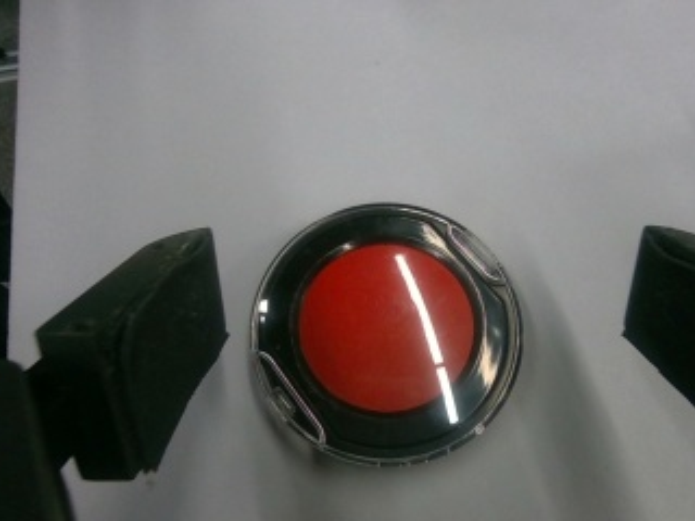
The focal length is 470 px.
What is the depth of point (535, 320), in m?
0.117
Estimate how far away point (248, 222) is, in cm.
12.5
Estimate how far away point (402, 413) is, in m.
0.099
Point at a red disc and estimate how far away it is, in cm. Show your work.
Location: (385, 320)
Opposite edges: (300, 327), (472, 327)
Apparent size = 472 − 300 = 172 px
True size ≈ 3.9 cm
Distance = focal length × true size ÷ apparent size = 470 × 3.9 ÷ 172 = 10.7 cm
